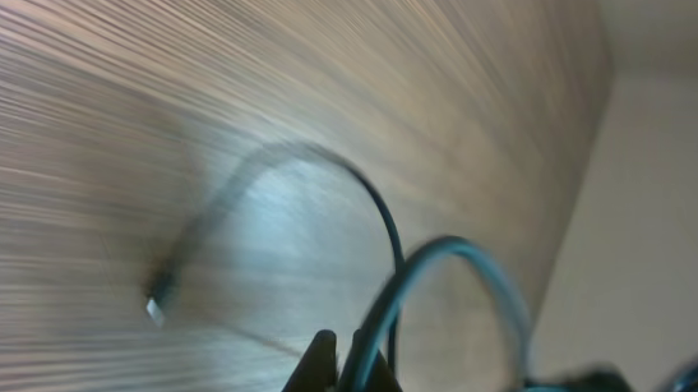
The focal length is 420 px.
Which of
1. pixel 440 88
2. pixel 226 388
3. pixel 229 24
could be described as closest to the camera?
pixel 229 24

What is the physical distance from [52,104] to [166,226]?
0.07m

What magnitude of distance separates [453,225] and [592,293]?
0.53m

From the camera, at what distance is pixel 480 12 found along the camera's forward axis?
0.39 meters

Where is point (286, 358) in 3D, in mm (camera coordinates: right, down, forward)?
(-46, 118, 297)

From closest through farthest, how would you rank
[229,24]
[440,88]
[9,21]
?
1. [9,21]
2. [229,24]
3. [440,88]

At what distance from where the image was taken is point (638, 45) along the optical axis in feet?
2.34

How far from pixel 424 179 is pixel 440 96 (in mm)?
75

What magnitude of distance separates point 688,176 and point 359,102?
76.8 centimetres

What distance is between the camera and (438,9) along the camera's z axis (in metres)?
0.34

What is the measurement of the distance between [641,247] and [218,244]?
0.83 metres

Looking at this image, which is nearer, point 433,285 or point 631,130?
point 433,285

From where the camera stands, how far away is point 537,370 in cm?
83.2

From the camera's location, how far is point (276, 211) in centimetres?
25.9

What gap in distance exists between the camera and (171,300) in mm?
218

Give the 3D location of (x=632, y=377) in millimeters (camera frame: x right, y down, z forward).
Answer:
(512, 328, 738)

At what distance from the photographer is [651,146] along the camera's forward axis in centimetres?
80.0

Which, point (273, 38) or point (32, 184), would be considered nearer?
point (32, 184)

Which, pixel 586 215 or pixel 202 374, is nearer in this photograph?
pixel 202 374

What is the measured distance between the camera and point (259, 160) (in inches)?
9.51

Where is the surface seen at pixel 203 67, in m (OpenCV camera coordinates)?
(-0.072, -0.063, 0.204)

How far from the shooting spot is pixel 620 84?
0.84 meters

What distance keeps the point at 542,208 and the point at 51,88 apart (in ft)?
2.22
